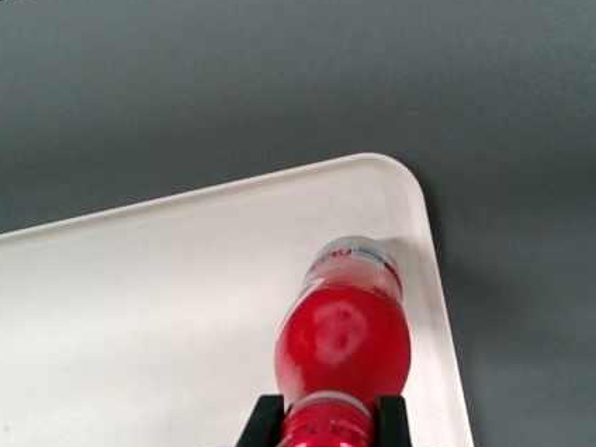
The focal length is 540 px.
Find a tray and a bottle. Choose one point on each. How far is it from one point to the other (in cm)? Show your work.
Tray: pixel (78, 349), depth: about 35.3 cm
Bottle: pixel (343, 345), depth: about 17.6 cm
Difference in the image plane: about 18.3 cm
Depth difference = 35.3 - 17.6 = 17.7 cm
Distance = sqrt(difference in the image plane^2 + depth difference^2) = sqrt(18.3^2 + 17.7^2) = 25.5 cm
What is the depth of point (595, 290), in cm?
32.2
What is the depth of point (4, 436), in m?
0.36
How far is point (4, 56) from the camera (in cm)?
35.3
